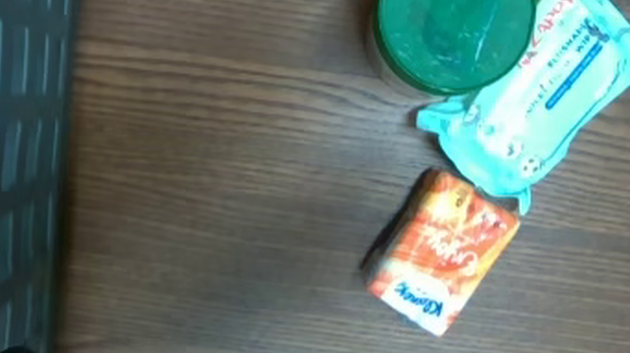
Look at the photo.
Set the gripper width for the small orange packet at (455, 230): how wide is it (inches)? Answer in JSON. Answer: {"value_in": 2.0}
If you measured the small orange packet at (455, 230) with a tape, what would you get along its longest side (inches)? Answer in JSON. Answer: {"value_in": 2.9}
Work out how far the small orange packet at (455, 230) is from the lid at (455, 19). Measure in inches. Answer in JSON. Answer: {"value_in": 4.5}
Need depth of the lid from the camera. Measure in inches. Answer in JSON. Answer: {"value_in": 9.5}
